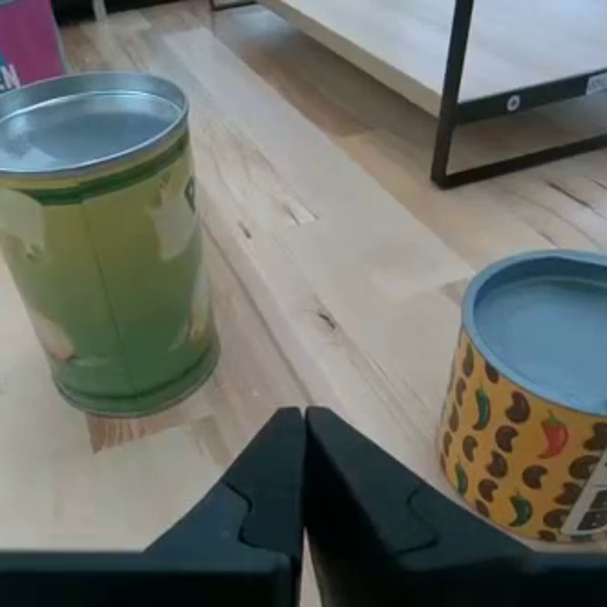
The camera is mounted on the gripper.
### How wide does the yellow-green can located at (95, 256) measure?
about 61 mm

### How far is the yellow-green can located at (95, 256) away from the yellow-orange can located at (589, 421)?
about 134 mm

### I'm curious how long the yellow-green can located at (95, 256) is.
about 117 mm

